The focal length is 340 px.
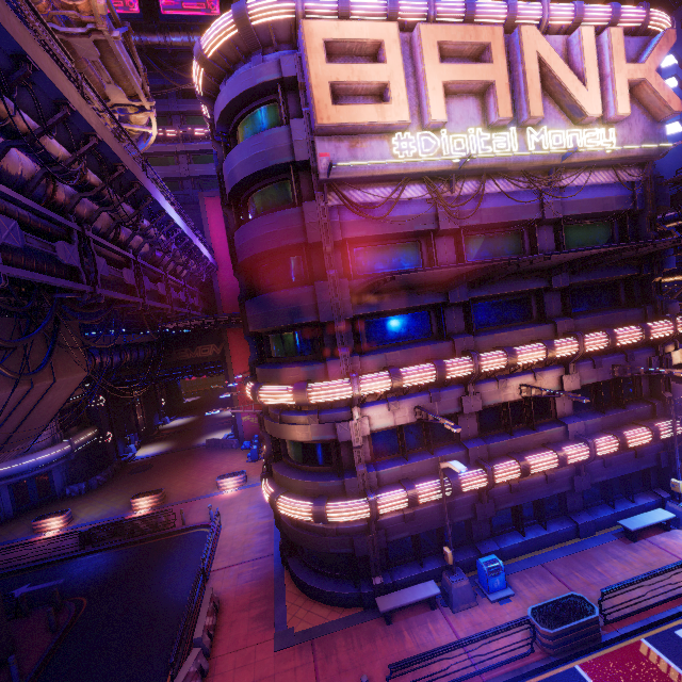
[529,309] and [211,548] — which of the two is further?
[211,548]

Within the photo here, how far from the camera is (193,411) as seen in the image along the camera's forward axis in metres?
57.4

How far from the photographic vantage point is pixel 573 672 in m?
10.5

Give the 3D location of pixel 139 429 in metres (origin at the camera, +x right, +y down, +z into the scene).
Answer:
(-25.93, 11.42, 43.78)

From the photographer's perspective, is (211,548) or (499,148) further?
(211,548)

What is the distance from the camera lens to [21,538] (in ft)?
76.8

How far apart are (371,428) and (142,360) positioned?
2602 centimetres

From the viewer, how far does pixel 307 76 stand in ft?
36.7

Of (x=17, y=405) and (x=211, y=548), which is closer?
(x=17, y=405)

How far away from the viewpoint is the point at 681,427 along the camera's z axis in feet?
51.8

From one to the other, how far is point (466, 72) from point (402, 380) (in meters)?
11.3

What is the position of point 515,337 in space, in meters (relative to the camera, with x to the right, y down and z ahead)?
(7.60, -0.16, 14.88)

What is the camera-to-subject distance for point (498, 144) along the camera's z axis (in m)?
13.2

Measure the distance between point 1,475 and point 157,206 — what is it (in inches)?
1005

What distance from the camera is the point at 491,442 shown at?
585 inches

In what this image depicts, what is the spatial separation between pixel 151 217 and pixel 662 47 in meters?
23.5

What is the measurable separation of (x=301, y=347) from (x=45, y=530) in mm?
25145

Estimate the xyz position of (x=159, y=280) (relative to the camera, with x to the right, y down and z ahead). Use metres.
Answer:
(-11.84, -3.92, 22.22)

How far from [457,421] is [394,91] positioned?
42.5 ft

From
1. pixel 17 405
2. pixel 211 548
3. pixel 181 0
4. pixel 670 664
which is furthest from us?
pixel 181 0

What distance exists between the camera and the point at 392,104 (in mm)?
11680

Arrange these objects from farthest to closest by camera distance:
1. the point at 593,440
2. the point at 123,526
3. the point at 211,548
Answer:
the point at 123,526
the point at 211,548
the point at 593,440

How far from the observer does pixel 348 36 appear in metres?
11.3
